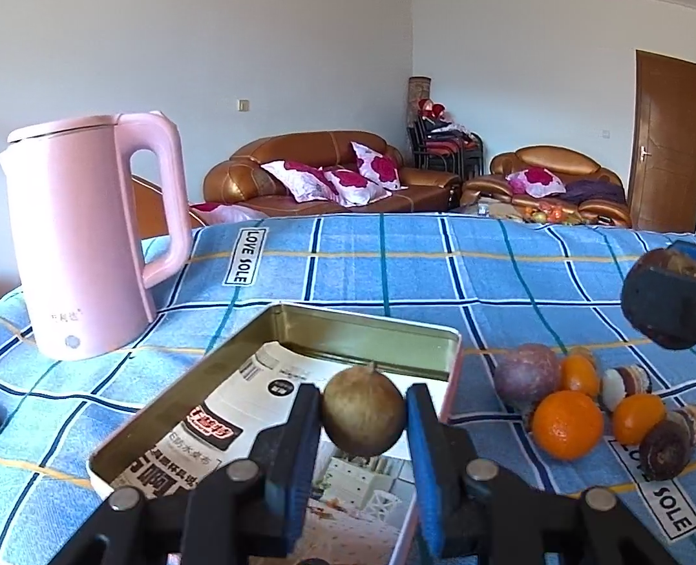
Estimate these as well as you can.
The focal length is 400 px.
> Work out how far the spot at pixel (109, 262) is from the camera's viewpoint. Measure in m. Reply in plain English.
The spot at pixel (109, 262) lies at roughly 0.312m from the camera.
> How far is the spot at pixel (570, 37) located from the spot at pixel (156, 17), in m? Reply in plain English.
The distance separating the spot at pixel (570, 37) and the spot at pixel (156, 17) is roughly 3.870m.
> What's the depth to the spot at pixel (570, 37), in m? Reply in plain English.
The spot at pixel (570, 37) appears at a camera distance of 3.098m.
